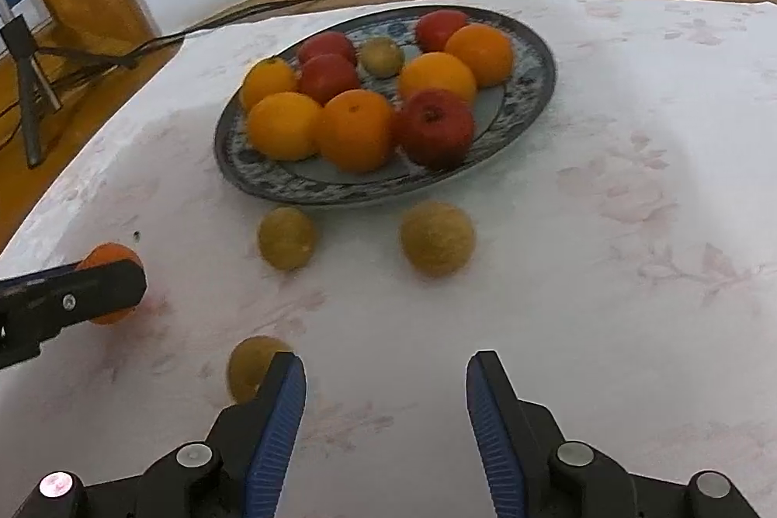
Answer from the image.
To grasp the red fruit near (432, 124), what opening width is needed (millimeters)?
Approximately 30 millimeters.
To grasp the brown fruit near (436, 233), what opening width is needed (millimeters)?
Approximately 24 millimeters.
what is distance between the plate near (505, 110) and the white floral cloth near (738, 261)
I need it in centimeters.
Approximately 12.0 centimeters.
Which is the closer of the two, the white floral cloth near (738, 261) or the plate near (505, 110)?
The white floral cloth.
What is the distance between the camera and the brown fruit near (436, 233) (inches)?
Approximately 6.0 inches.
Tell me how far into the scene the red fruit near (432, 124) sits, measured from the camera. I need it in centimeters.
Approximately 17.1 centimeters.
